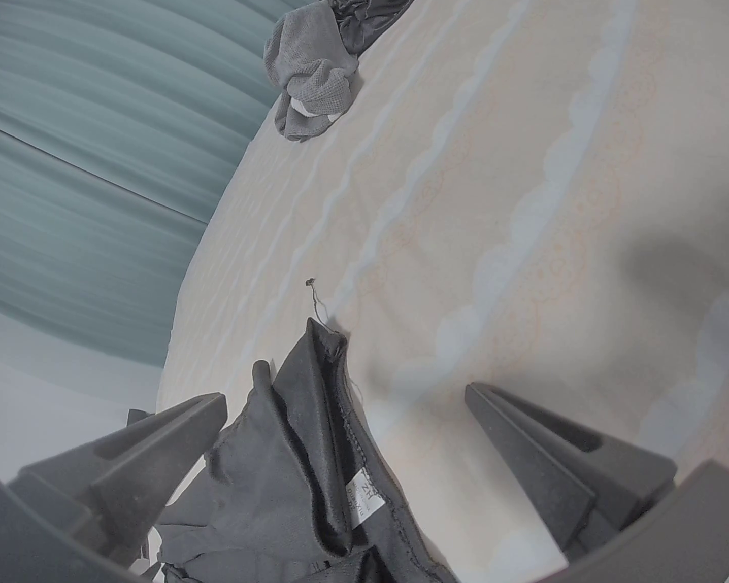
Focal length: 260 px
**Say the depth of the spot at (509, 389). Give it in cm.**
8.3 centimetres

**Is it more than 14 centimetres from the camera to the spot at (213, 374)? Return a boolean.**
true

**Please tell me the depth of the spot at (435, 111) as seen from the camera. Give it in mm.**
145 millimetres

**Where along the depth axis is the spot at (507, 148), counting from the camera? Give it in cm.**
10.4 centimetres

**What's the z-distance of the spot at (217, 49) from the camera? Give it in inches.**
33.2 inches

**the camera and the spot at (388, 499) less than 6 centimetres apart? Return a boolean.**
false

